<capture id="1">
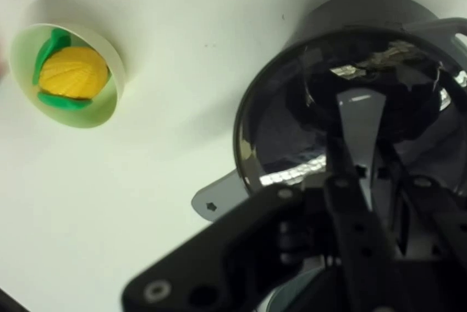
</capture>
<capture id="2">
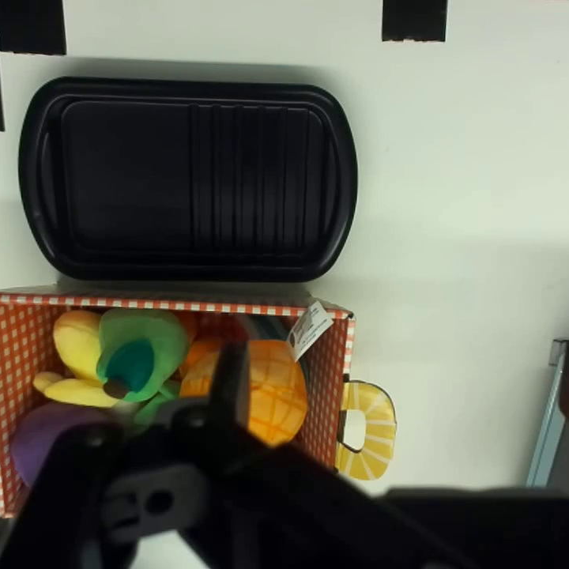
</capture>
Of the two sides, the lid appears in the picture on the left.
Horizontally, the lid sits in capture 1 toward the right.
